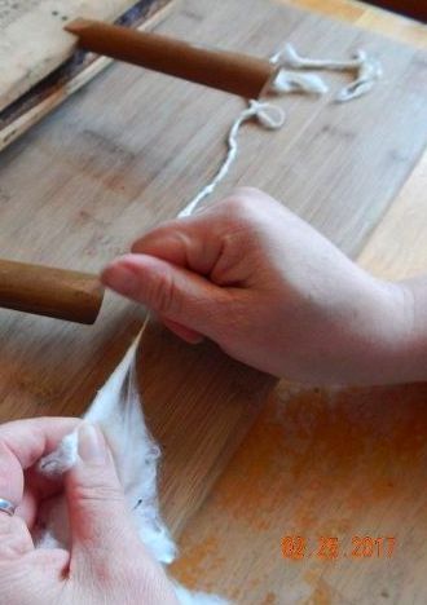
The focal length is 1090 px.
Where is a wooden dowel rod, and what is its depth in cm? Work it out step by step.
Position in the image: (176, 58)
Opposite edges: (65, 27), (267, 82)
Apparent size = √((267 − 65)² + (82 − 27)²) = 209 px
Physical size ≈ 10.8 cm
Distance = focal length × physical size / apparent size = 1090 × 10.8 / 209 = 56.3 cm
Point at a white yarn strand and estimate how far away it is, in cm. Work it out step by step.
Position in the image: (249, 113)
Opposite edges: (181, 217), (271, 104)
Apparent size = √((271 − 181)² + (217 − 104)²) = 144 px
Physical size ≈ 8.0 cm
Distance = focal length × physical size / apparent size = 1090 × 8.0 / 144 = 60.6 cm
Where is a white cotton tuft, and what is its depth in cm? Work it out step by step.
Position in the image: (127, 462)
Opposite edges: (137, 338), (153, 555)
Apparent size = √((153 − 137)² + (555 − 338)²) = 218 px
Physical size ≈ 9.3 cm
Distance = focal length × physical size / apparent size = 1090 × 9.3 / 218 = 46.5 cm
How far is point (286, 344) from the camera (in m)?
0.47
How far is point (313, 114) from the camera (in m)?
0.61
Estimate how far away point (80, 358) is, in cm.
50.4
